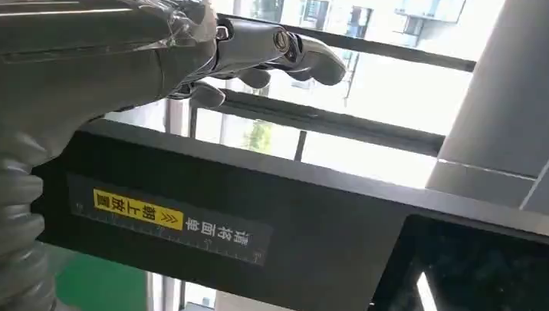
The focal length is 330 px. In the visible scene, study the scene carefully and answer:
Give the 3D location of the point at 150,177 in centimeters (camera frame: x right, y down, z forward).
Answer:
(-11.2, 1.9, 29.3)

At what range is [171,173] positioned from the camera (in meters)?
0.287

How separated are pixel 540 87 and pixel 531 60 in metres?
0.160

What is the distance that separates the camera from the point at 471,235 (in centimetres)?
25.7

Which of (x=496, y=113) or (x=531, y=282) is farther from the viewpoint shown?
(x=496, y=113)

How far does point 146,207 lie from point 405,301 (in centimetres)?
25.1

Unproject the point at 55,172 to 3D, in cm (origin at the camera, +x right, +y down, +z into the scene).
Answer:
(-21.5, 1.7, 31.3)

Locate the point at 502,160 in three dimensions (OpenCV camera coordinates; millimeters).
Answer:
(1355, 33, 1982)

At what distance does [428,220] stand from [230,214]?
0.534ft

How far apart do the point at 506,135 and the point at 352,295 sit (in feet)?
6.828

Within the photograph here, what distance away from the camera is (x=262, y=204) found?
0.922 feet

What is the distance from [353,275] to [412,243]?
0.058 m

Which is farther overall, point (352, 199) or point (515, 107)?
point (515, 107)

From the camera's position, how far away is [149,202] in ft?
0.995

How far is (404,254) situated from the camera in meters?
0.273

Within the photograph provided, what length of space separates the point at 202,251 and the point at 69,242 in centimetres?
15.8

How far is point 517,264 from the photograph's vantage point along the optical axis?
0.259m

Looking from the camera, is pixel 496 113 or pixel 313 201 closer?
pixel 313 201

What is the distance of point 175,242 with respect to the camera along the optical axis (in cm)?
31.5

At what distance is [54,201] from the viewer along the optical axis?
1.075ft

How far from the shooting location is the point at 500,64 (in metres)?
1.818
